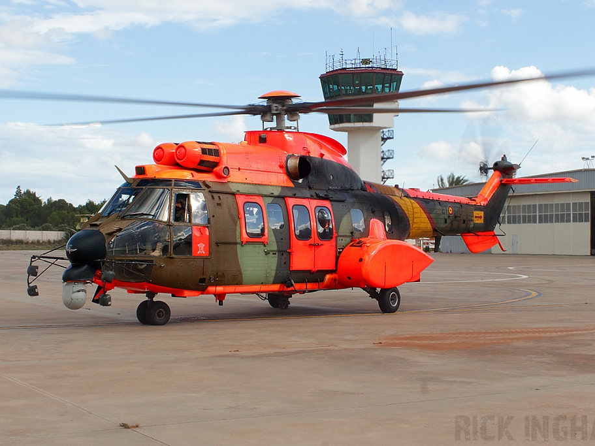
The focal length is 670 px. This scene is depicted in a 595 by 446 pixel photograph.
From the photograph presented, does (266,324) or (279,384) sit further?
(266,324)

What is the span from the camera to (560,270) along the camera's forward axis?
36.7 m

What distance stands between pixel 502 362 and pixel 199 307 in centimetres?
1024

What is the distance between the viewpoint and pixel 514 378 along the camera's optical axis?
26.9 feet

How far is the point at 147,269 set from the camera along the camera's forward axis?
41.0 ft

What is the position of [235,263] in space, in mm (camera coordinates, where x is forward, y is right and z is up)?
(13822, -1285, -838)

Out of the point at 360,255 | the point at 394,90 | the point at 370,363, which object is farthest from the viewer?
the point at 394,90

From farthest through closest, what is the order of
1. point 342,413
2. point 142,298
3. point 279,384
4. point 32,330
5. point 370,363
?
point 142,298, point 32,330, point 370,363, point 279,384, point 342,413

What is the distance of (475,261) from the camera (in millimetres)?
49748

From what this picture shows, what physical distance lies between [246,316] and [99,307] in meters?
4.55

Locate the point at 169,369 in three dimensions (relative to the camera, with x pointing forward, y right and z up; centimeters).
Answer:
(880, -169, -193)

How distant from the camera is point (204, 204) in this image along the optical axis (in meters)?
13.5

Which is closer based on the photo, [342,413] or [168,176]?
[342,413]

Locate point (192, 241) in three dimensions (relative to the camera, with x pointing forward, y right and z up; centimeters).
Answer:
(1313, -205, -37)

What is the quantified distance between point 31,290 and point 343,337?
567 centimetres

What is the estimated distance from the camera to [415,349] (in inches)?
415

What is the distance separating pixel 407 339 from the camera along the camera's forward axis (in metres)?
11.6

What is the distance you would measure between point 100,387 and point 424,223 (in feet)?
43.1

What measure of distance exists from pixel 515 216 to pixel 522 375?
59.6 meters

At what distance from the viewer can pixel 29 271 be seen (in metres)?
12.1

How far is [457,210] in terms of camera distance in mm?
20449

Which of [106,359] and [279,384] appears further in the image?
[106,359]

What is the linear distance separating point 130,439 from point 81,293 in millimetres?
6947
